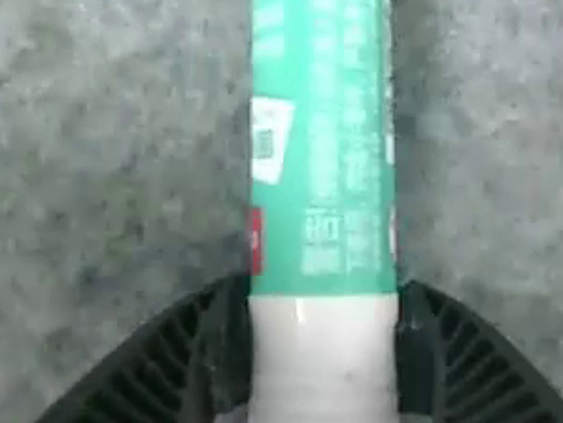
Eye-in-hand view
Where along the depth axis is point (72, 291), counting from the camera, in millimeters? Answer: 133 millimeters
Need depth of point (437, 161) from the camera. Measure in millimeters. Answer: 127 millimeters
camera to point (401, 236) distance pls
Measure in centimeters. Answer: 12.7 centimeters
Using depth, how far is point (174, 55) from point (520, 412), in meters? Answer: 0.075 meters
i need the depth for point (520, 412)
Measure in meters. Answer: 0.097 meters
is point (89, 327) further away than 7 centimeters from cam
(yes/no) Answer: Yes
